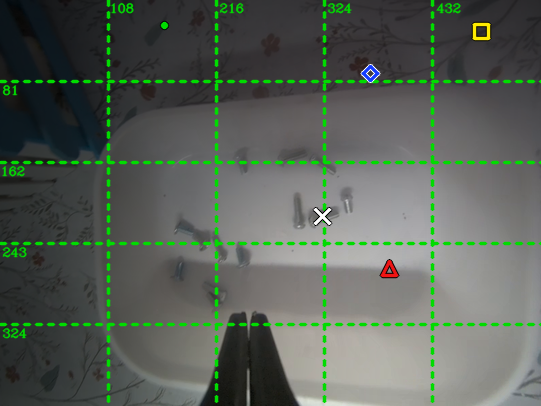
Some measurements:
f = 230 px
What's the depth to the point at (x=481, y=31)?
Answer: 0.180 m
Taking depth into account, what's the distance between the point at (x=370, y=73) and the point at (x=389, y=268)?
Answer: 0.144 m
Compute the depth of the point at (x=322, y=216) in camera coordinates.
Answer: 0.190 m
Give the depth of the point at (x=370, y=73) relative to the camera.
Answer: 0.187 m
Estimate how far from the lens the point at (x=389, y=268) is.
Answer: 0.190 m
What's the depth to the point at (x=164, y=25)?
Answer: 0.196 m
